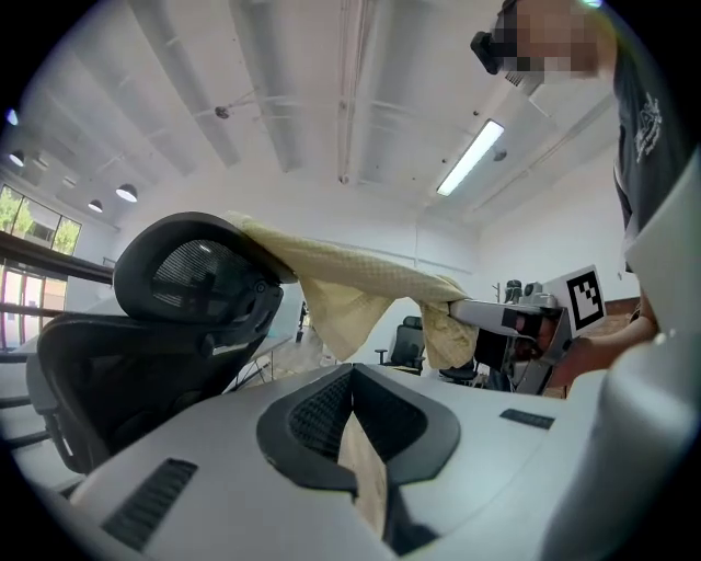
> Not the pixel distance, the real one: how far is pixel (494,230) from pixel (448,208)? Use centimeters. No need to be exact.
Roughly 103 cm
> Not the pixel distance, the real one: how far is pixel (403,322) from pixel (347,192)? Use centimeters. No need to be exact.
Roughly 260 cm
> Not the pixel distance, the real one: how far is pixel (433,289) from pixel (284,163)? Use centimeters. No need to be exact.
Roughly 375 cm
